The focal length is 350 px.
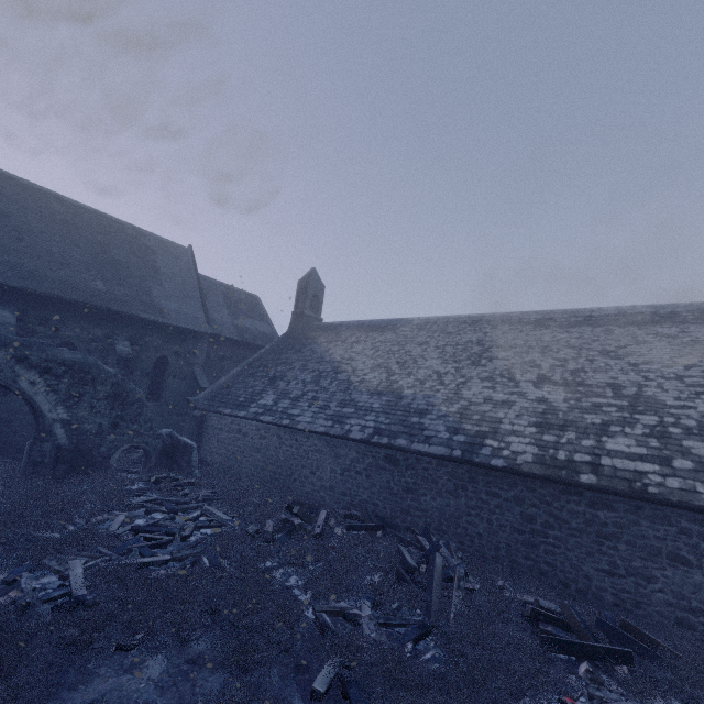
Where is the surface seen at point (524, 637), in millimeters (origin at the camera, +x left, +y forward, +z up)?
(-2911, 5953, -4828)

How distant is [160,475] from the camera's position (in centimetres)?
1342

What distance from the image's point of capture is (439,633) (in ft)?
20.5

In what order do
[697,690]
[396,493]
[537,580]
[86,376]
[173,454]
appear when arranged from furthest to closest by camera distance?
[173,454]
[86,376]
[396,493]
[537,580]
[697,690]

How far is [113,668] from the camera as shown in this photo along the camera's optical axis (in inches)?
193

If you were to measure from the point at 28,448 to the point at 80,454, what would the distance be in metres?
1.49

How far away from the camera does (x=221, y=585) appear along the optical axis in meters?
6.82

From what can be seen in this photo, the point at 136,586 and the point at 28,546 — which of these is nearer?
the point at 136,586

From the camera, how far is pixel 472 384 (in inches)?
504

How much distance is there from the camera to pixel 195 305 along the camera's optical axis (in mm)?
21891

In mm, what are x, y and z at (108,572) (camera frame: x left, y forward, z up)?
(4499, 6500, -4073)

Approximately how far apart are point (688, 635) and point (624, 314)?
10605 mm

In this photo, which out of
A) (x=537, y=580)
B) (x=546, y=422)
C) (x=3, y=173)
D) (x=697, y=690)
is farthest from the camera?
(x=3, y=173)

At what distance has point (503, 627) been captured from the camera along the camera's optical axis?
6695 mm

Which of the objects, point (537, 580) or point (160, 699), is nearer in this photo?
point (160, 699)

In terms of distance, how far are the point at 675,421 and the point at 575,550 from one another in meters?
4.16

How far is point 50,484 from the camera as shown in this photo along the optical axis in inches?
435

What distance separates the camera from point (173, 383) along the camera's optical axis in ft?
65.2

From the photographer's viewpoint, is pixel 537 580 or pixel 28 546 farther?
pixel 537 580

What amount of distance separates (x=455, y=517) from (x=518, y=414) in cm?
363

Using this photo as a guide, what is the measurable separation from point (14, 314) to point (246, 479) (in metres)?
11.8

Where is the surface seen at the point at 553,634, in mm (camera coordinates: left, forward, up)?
(-3689, 6434, -5157)

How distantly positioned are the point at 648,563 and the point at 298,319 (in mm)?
20334
